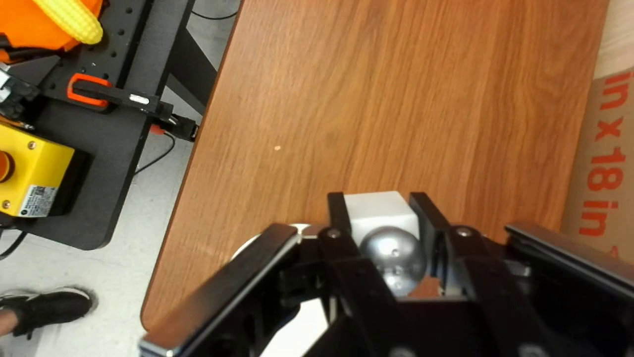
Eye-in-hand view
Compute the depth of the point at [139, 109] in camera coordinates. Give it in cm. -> Maybe 39 centimeters.
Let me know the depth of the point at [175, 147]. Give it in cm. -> 104 centimeters from the camera.
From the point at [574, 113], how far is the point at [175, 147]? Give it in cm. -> That's roughly 96 centimeters.
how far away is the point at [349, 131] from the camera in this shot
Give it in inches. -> Depth: 14 inches.
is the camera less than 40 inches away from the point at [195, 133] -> Yes.
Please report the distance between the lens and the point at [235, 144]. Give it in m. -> 0.34 meters from the camera.
